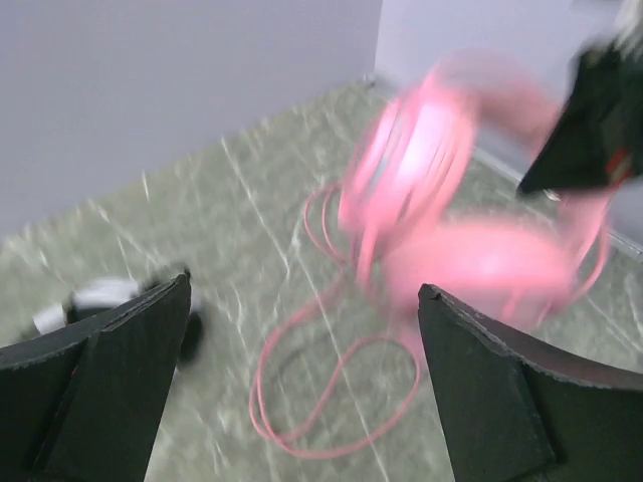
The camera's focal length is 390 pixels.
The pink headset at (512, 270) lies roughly 11 centimetres from the fingertips.
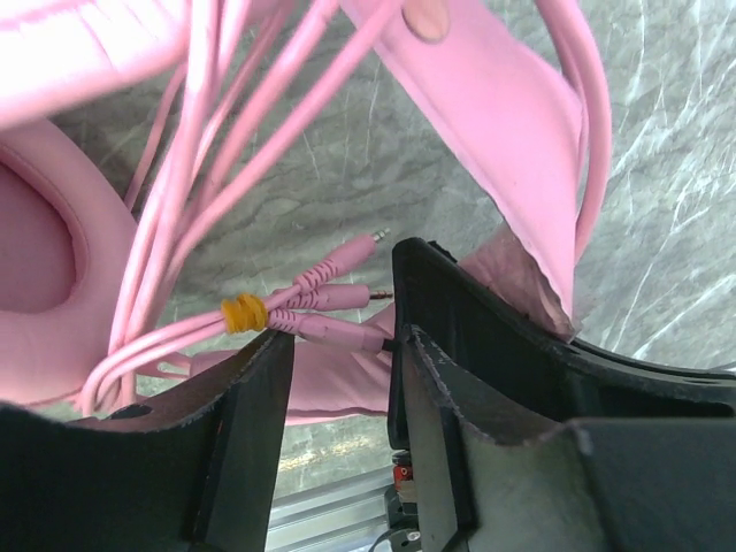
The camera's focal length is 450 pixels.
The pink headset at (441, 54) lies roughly 9 centimetres from the fingertips.
